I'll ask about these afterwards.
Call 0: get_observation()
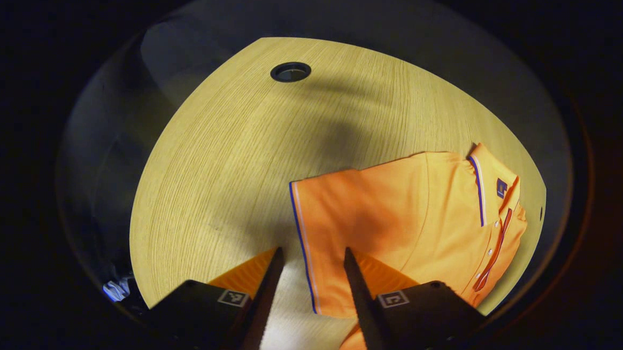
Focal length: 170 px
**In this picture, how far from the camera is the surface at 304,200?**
roughly 148 mm

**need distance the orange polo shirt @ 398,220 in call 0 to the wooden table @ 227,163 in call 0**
roughly 179 mm

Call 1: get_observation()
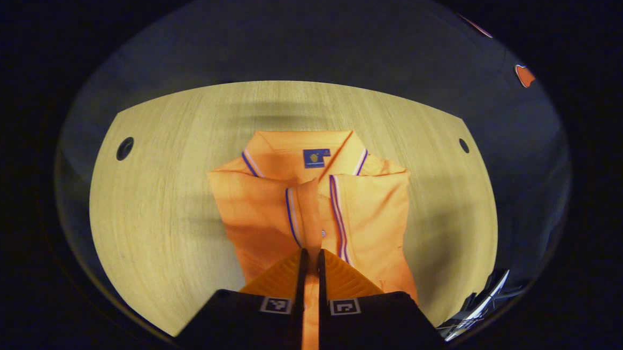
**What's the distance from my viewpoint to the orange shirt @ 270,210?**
roughly 203 mm

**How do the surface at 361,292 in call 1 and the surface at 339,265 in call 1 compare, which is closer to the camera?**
the surface at 361,292 in call 1

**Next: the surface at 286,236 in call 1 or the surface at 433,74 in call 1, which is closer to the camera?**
the surface at 286,236 in call 1

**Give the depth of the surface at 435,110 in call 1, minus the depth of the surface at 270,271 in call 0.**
295 mm

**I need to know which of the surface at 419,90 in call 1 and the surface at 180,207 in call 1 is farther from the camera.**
the surface at 419,90 in call 1

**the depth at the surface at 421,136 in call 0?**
roughly 164 mm

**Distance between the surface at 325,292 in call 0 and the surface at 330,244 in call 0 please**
roughly 57 mm

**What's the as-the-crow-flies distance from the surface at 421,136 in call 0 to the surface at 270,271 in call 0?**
roughly 212 mm

